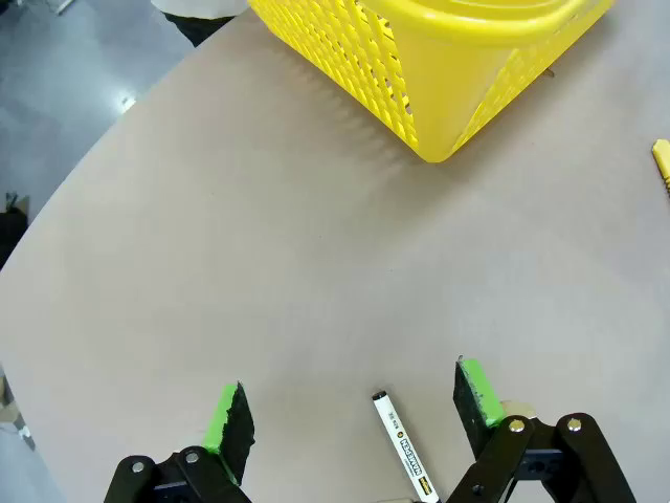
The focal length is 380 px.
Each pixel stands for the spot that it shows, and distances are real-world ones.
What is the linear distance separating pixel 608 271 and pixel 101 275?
1.310 ft

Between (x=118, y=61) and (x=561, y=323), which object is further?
(x=118, y=61)

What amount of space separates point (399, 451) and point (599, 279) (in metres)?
0.180

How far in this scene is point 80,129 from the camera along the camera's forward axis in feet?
4.855

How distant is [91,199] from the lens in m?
0.297

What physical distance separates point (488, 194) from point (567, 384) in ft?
0.466

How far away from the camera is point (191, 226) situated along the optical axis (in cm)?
27.4

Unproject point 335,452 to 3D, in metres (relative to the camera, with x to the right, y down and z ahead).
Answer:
(0.002, 0.133, 0.232)

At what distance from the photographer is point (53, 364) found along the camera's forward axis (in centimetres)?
28.3

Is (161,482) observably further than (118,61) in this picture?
No

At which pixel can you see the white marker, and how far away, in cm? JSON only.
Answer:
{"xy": [403, 445], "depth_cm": 22.2}

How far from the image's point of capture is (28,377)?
28.8 centimetres

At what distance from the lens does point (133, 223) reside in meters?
0.284

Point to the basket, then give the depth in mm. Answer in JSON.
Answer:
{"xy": [440, 63], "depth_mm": 109}

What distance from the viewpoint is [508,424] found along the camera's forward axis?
94 millimetres

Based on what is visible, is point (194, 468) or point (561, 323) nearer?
point (194, 468)

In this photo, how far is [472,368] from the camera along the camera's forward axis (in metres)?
0.128

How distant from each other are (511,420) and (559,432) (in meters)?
0.016

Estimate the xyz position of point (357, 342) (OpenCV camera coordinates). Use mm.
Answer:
(16, 57, 241)
